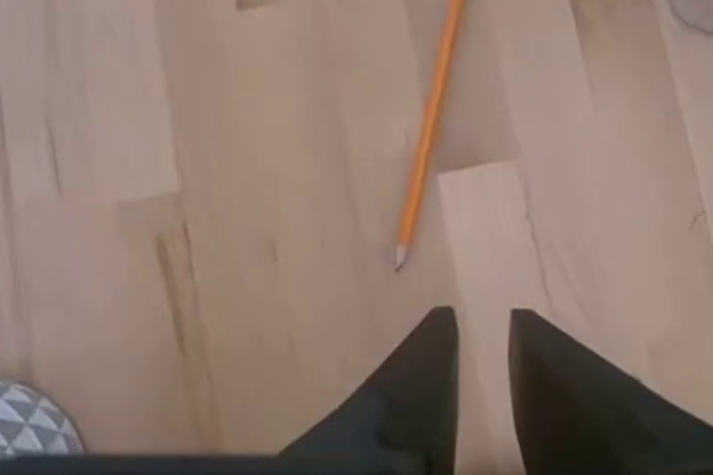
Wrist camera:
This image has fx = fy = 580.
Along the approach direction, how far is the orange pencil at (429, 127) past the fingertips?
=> 0.223m
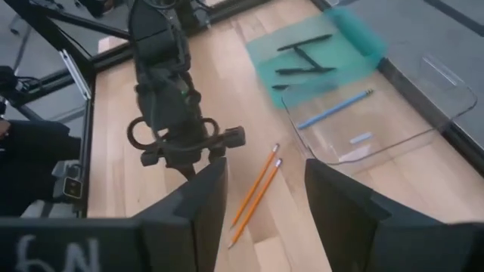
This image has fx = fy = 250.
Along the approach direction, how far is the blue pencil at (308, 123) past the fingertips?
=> 0.391m
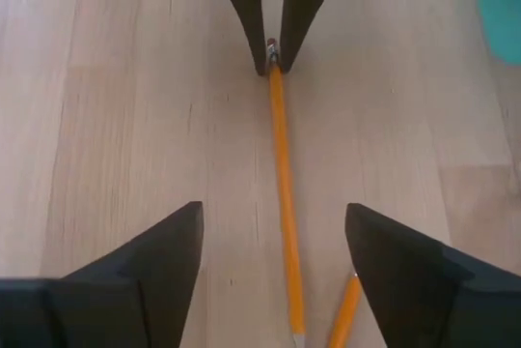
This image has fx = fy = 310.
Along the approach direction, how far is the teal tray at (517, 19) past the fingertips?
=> 0.123m
